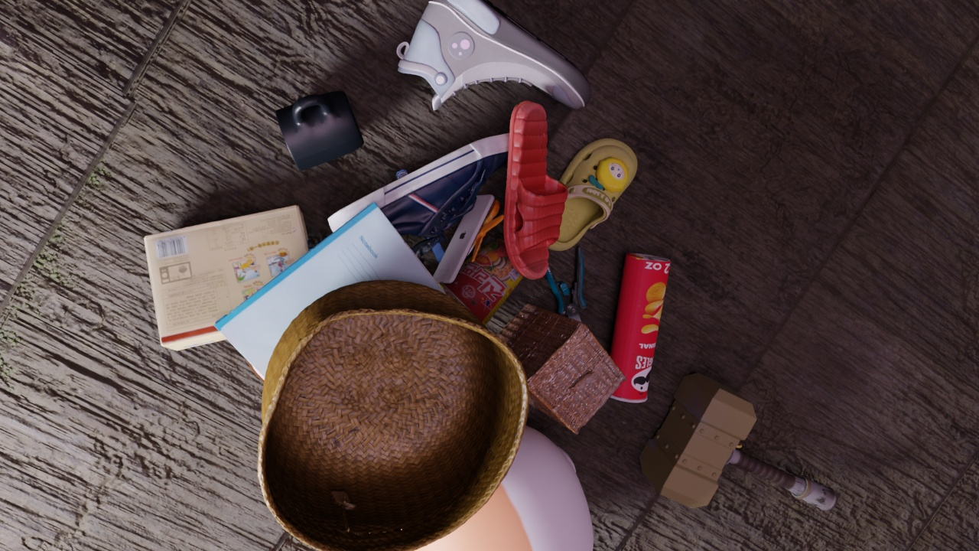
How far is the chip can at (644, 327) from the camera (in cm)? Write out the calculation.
Edge pixels: (649, 255), (622, 401)
True span parallel to the image plane ≈ 22.9 cm
Apparent span = √((649 − 622)² + (401 − 255)²) = 148 px
Focal length ≈ 700 px
Distance from the camera = focal length × true span ÷ apparent span = 700 × 22.9 ÷ 148 = 108.3 cm
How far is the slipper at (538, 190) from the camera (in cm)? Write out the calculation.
Edge pixels: (538, 103), (528, 279)
True span parallel to the image plane ≈ 24.1 cm
Apparent span = √((538 − 528)² + (279 − 103)²) = 176 px
Distance from the camera = focal length × true span ÷ apparent span = 700 × 24.1 ÷ 176 = 95.9 cm
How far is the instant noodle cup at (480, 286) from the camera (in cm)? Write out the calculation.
Edge pixels: (502, 239), (450, 292)
True span parallel to the image plane ≈ 10.7 cm
Apparent span = √((502 − 450)² + (292 − 239)²) = 74 px
Distance from the camera = focal length × true span ÷ apparent span = 700 × 10.7 ÷ 74 = 101.2 cm
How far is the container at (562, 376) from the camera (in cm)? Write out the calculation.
Edge pixels: (510, 321), (602, 406)
True span parallel to the image plane ≈ 18.0 cm
Apparent span = √((602 − 510)² + (406 − 321)²) = 125 px
Distance from the camera = focal length × true span ÷ apparent span = 700 × 18.0 ÷ 125 = 100.8 cm
